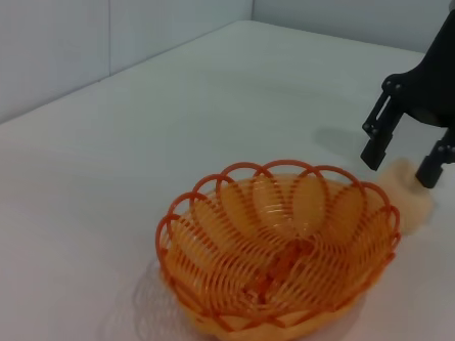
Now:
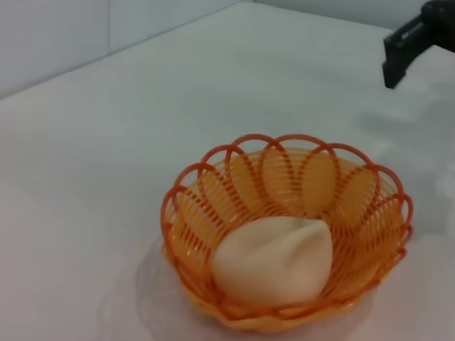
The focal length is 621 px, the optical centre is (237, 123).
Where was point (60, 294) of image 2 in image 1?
[61, 315]
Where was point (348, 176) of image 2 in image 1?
[336, 196]
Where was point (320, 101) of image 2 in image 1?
[314, 120]
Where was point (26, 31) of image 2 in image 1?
[25, 55]
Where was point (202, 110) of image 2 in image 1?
[199, 130]
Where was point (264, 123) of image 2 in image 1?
[259, 142]
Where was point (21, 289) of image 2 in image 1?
[23, 310]
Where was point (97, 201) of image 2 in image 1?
[96, 222]
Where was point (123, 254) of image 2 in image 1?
[122, 275]
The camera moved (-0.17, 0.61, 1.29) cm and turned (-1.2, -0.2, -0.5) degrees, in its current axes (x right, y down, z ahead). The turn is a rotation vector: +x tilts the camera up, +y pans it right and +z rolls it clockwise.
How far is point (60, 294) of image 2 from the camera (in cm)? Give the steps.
In image 1: (61, 315)
Lens distortion: small
Without the rotation = (61, 315) rotated by (1.2, 0.2, 0.5) degrees = (63, 299)
Disparity in y = 299 − 294 = 5 px, too small to triangulate
Depth ≈ 36.4 cm
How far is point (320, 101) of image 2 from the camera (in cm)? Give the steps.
In image 1: (314, 120)
Lens distortion: small
Without the rotation = (314, 120) rotated by (1.2, 0.2, 0.5) degrees = (316, 108)
Disparity in y = 108 − 101 = 7 px, too small to triangulate
Depth ≈ 65.0 cm
